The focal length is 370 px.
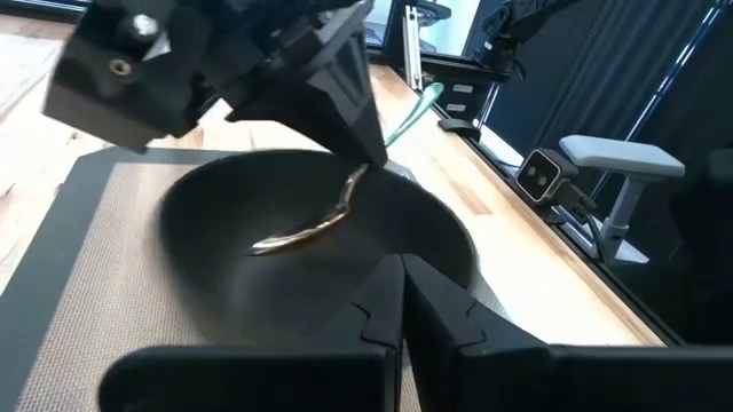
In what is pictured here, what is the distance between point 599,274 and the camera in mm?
322

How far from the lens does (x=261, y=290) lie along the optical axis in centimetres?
21.5

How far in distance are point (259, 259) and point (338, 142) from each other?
0.093 metres

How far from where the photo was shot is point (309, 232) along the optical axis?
174mm

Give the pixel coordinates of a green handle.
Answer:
(419, 111)

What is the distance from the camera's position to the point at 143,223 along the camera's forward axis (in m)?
0.255

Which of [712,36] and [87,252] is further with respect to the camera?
[712,36]

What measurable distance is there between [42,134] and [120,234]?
0.152 m

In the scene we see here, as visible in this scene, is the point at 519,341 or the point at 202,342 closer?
the point at 519,341

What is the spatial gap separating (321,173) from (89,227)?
0.521 feet

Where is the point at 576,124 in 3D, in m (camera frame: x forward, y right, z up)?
(2.112, 1.190, 0.493)

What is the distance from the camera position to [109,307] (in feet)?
0.660

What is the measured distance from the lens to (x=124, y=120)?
0.115 m

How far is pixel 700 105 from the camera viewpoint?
1588mm

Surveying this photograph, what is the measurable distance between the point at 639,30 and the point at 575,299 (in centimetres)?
209.8

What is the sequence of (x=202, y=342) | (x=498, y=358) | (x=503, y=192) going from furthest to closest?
(x=503, y=192) → (x=202, y=342) → (x=498, y=358)

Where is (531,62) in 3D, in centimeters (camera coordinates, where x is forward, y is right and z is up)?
(232.4, 102.8, 93.2)

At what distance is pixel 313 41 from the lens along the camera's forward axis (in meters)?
0.139
